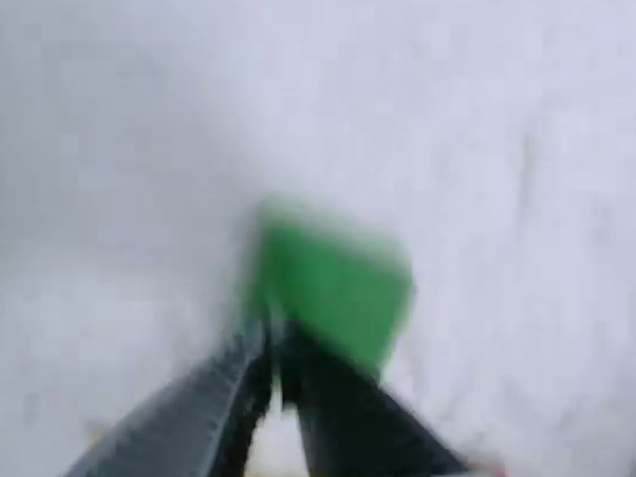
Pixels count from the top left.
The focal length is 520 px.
- Depth to the point at column 124, row 71, please. Reply in plain English.
- The point at column 124, row 71 is at a depth of 4.1 inches.
- If I'm looking through this camera, how far away is the point at column 212, row 466? Reply in plain English.
- Measured from the camera, the point at column 212, row 466 is 3.3 inches away.
- Does the point at column 564, row 205 lie beyond 10 inches of the camera? (yes/no)
- No
